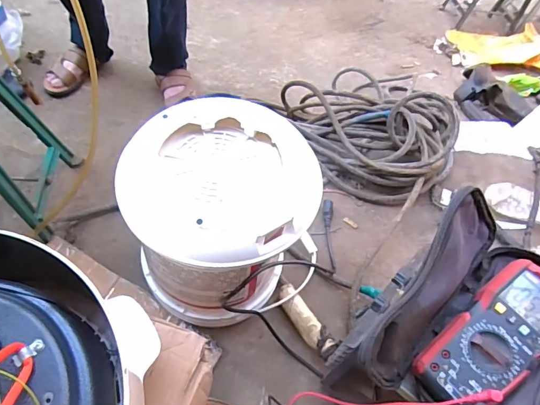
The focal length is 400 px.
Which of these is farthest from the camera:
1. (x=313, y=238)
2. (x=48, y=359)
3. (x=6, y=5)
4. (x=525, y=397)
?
(x=6, y=5)

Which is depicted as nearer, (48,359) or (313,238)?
(48,359)

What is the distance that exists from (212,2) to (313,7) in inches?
16.95

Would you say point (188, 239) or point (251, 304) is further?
point (251, 304)

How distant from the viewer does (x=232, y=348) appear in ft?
2.23

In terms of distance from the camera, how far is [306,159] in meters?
0.56

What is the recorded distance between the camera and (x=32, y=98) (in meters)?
0.90

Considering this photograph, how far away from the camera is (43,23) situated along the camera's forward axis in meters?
1.33

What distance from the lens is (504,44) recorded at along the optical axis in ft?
5.83

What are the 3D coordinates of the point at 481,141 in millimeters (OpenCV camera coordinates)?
(565, -165, 1187)

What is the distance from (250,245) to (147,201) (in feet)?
0.46

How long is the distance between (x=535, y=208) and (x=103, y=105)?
1.08 metres

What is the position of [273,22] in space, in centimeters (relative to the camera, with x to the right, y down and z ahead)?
(0.9, -71.3, 162.0)

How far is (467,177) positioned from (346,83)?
0.56 meters

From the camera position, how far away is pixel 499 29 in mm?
1923

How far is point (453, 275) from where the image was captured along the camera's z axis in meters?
0.47

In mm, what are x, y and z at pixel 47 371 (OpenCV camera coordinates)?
(-167, 128, 284)

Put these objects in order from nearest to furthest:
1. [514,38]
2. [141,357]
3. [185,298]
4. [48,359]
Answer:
1. [48,359]
2. [141,357]
3. [185,298]
4. [514,38]

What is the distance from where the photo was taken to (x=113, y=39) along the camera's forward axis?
1298 millimetres

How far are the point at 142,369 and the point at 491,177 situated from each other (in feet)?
3.05

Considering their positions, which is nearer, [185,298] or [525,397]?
[525,397]

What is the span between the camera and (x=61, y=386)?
0.28 m

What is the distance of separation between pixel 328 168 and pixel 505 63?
118.4 cm
